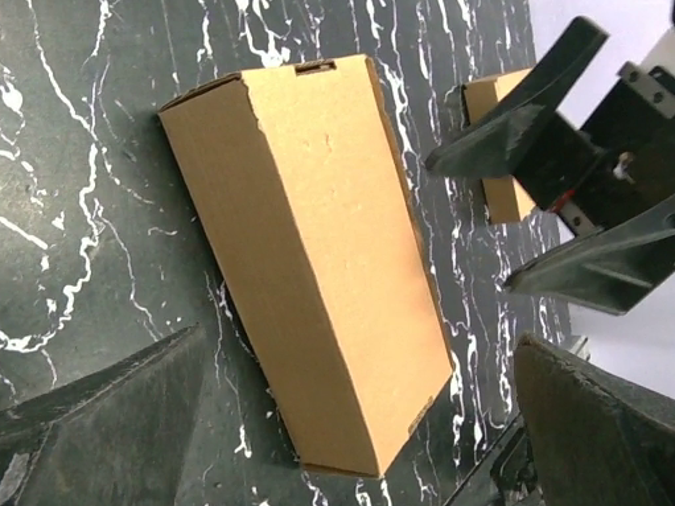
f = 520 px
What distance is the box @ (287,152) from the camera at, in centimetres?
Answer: 19.9 centimetres from the camera.
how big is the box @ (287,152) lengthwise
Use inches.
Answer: Estimated 6.9 inches.
